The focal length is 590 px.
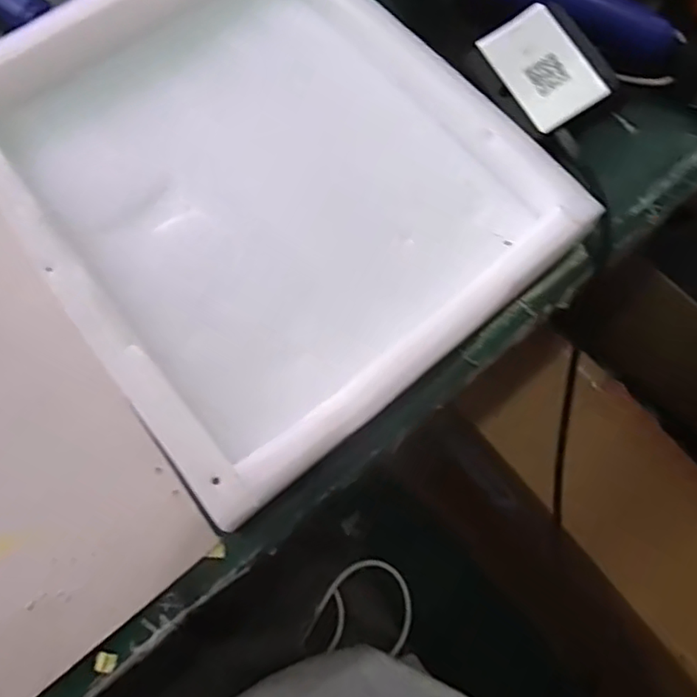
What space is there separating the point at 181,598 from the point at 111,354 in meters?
0.14

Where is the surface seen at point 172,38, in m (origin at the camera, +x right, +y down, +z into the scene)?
(-0.127, -0.223, 0.388)

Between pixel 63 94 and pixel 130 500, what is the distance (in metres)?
0.27

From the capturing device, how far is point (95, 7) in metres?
0.38

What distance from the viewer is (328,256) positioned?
0.37 meters

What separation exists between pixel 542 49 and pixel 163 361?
0.32 m

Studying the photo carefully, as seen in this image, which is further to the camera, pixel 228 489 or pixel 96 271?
pixel 96 271

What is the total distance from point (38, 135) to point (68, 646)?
30.3 cm

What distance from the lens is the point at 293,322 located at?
358 mm

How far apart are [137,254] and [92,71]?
0.484 ft

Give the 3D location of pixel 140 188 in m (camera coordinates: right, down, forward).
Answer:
(-0.138, -0.107, 0.369)

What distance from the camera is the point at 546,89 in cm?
37.8

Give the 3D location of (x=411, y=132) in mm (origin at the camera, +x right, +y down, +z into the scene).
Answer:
(41, -144, 371)

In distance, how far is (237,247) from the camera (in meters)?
0.37

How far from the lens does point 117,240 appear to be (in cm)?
35.5

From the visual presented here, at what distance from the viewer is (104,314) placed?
0.34 meters

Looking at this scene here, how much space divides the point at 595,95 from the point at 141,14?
323mm

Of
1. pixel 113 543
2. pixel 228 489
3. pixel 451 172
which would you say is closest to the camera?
pixel 228 489

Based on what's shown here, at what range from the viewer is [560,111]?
37.8 centimetres

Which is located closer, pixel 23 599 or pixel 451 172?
pixel 23 599

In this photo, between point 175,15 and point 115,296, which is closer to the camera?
point 115,296

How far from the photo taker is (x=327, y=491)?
0.35 metres

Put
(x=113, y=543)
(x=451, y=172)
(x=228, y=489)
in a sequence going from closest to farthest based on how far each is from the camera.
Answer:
1. (x=228, y=489)
2. (x=113, y=543)
3. (x=451, y=172)
